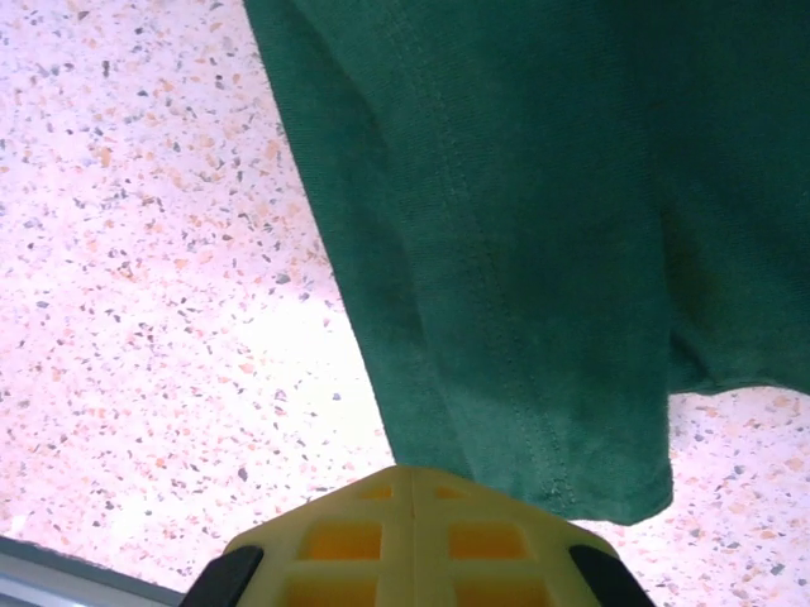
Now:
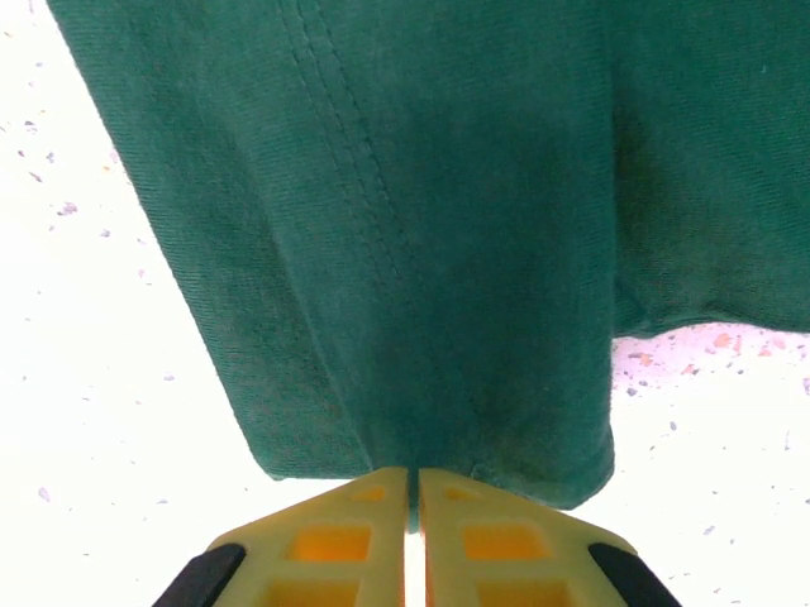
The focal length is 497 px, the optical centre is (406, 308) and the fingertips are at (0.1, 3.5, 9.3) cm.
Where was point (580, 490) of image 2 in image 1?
[636, 510]
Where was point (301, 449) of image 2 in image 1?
[430, 458]
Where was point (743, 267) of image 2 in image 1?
[783, 346]
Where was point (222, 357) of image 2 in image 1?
[379, 386]
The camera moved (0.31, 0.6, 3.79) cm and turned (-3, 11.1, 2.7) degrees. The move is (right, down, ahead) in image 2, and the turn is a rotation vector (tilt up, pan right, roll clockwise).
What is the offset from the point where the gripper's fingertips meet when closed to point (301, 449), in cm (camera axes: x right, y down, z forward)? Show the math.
Match in image 1: (430, 458)
Lens distortion: small
With the camera's turn undone = (430, 458) rotated by (3, -11.1, -2.7) degrees = (340, 432)
Shift in x = 340 − 301 = 39 px
Pixels from centre = 340 − 406 = -66 px
Depth = (focal length × move right − pixels from centre × move ahead) ÷ shift = (497 × 0.31 − (-66) × 3.79) ÷ 39 = (154.07 − (-250.14)) ÷ 39 = 404.21 ÷ 39 = 10.4 cm
Right of the camera = (x − centre x) × depth ÷ focal length = (301 − 406) × 10.4 ÷ 497 = -2.2 cm
Down from the camera = (y − centre y) × depth ÷ focal length = (449 − 308) × 10.4 ÷ 497 = 3.0 cm
Offset = (right, down, depth) − fingertips = (-2.2, 3.0, 10.4) − (0.1, 3.5, 9.3) = (-2.3, -0.5, 1.1) cm
Is that point where the fingertips would close? maybe
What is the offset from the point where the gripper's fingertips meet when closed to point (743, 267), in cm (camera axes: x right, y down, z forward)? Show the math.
Match in image 1: (783, 346)
Lens distortion: small
With the camera's turn undone = (783, 346) rotated by (3, -11.1, -2.7) degrees = (649, 303)
Shift in x = 649 − 743 = -94 px
Pixels from centre = 649 − 406 = 243 px
Depth = (focal length × move right − pixels from centre × move ahead) ÷ shift = (497 × 0.31 − 243 × 3.79) ÷ (-94) = (154.07 − 920.97) ÷ (-94) = -766.9 ÷ (-94) = 8.2 cm
Right of the camera = (x − centre x) × depth ÷ focal length = (743 − 406) × 8.2 ÷ 497 = 5.6 cm
Down from the camera = (y − centre y) × depth ÷ focal length = (267 − 308) × 8.2 ÷ 497 = -0.7 cm
Offset = (right, down, depth) − fingertips = (5.6, -0.7, 8.2) − (0.1, 3.5, 9.3) = (5.5, -4.2, -1.1) cm
Is that point where the fingertips would close? no
